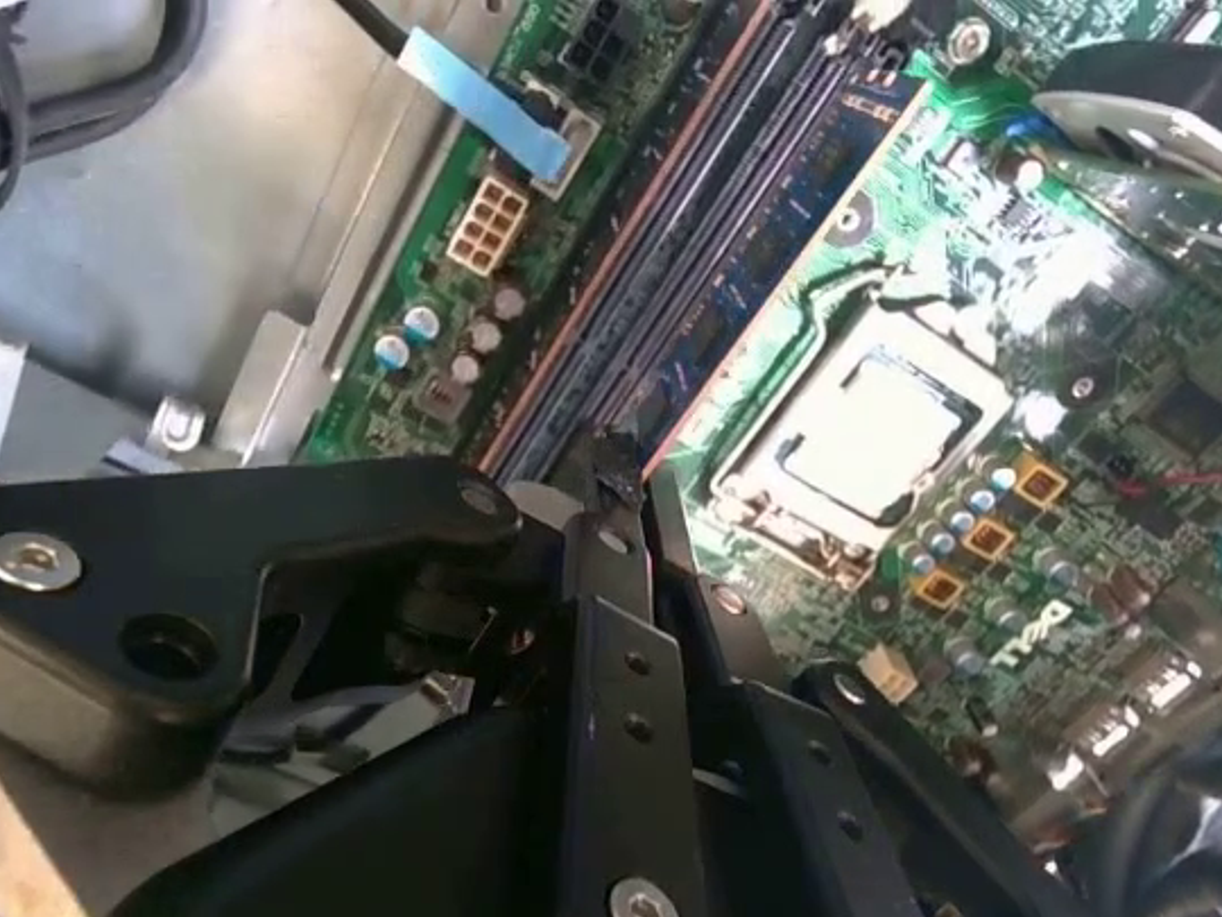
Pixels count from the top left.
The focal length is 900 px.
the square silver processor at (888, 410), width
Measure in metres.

roughly 0.065 metres

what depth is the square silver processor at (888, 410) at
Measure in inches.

Roughly 8.5 inches.

